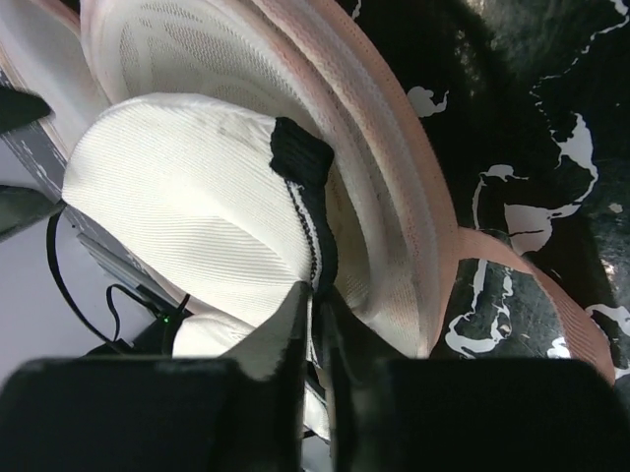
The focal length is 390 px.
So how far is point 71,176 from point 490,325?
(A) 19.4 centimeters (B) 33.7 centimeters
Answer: (A)
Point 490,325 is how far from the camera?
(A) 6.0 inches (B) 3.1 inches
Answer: (A)
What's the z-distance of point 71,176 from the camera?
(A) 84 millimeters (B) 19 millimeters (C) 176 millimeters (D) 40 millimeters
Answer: (C)
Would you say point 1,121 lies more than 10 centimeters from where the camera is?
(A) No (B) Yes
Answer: (B)
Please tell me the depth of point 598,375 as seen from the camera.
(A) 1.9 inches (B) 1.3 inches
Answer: (B)
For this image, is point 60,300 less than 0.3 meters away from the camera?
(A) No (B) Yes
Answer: (A)
